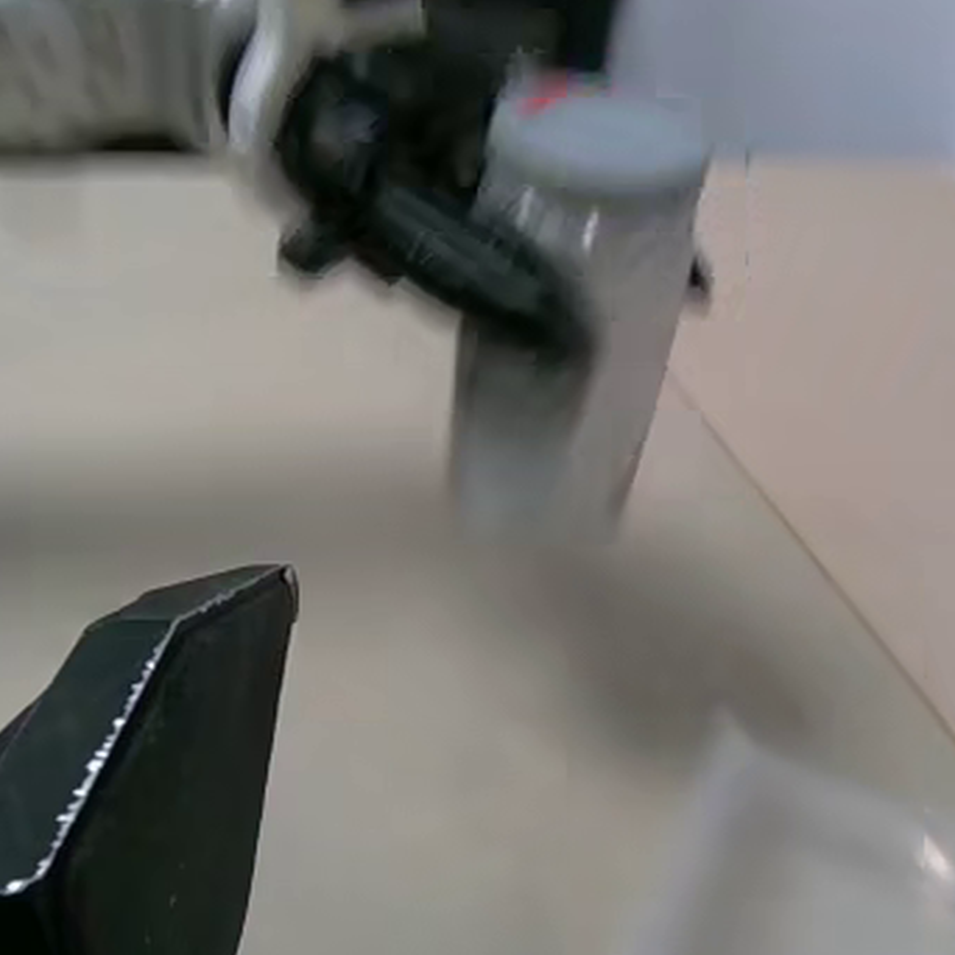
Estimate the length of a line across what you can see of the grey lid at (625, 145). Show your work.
Real span ≈ 5.0 cm
Endpoints: (495, 121), (709, 161)
Span in the image = √((709 − 495)² + (161 − 121)²) = 218 px
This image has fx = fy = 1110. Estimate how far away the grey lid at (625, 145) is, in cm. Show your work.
Distance = focal length × real span / span in the image = 1110 × 5.0 / 218 = 25.5 cm
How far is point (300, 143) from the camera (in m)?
0.246
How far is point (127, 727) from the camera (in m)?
0.067
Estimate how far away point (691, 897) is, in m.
0.287
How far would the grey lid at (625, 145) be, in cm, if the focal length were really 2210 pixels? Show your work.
Distance = focal length × real span / span in the image = 2210 × 5.0 / 218 = 50.7 cm
